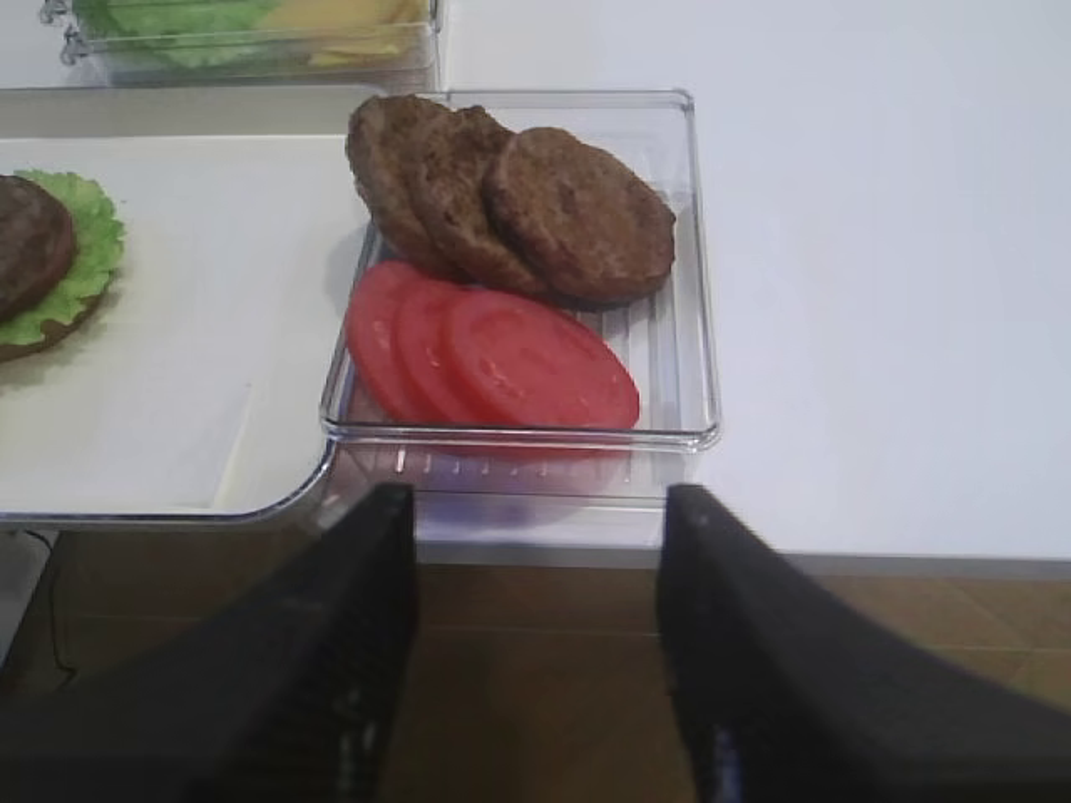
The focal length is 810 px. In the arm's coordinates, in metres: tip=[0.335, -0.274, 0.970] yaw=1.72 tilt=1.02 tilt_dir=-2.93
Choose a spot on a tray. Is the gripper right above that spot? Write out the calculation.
Tray: at (169, 414)
Where the gripper would land: (590, 799)
Gap right in the image ≈ -0.165 m
Gap up in the image ≈ 0.142 m
Image right, in the arm's axes = (cos(yaw), sin(yaw)) = (cos(1.72), sin(1.72)) = (-0.149, 0.989)
Image up, in the arm's axes = (-sin(yaw), cos(yaw)) = (-0.989, -0.149)
Move = gap right × image right + gap up × image up = -0.165 × (-0.149, 0.989) + 0.142 × (-0.989, -0.149) = (-0.116, -0.184) m
Goal = tip + move = (0.335, -0.274) + (-0.116, -0.184) = (0.219, -0.458) m
Length of the move = √((-0.116)² + (-0.184)²) = 0.218 m
Lined up (within 0.02 m)? 0.218 ≥ 0.02, so no
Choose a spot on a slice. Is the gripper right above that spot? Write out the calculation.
Slice: at (538, 368)
Where the gripper would land: (590, 799)
Gap right in the image ≈ -0.013 m
Gap up in the image ≈ 0.137 m
Image right, in the arm's axes = (cos(yaw), sin(yaw)) = (cos(1.72), sin(1.72)) = (-0.149, 0.989)
Image up, in the arm's axes = (-sin(yaw), cos(yaw)) = (-0.989, -0.149)
Move = gap right × image right + gap up × image up = -0.013 × (-0.149, 0.989) + 0.137 × (-0.989, -0.149) = (-0.134, -0.033) m
Goal = tip + move = (0.335, -0.274) + (-0.134, -0.033) = (0.201, -0.307) m
Length of the move = √((-0.134)² + (-0.033)²) = 0.138 m
Lined up (within 0.02 m)? 0.138 ≥ 0.02, so no
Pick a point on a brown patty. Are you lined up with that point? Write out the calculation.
Brown patty: at (581, 216)
Where the gripper would land: (590, 799)
Gap right in the image ≈ 0.006 m
Gap up in the image ≈ 0.215 m
Image right, in the arm's axes = (cos(yaw), sin(yaw)) = (cos(1.72), sin(1.72)) = (-0.149, 0.989)
Image up, in the arm's axes = (-sin(yaw), cos(yaw)) = (-0.989, -0.149)
Move = gap right × image right + gap up × image up = 0.006 × (-0.149, 0.989) + 0.215 × (-0.989, -0.149) = (-0.214, -0.026) m
Goal = tip + move = (0.335, -0.274) + (-0.214, -0.026) = (0.121, -0.300) m
Length of the move = √((-0.214)² + (-0.026)²) = 0.216 m
Lined up (within 0.02 m)? 0.216 ≥ 0.02, so no
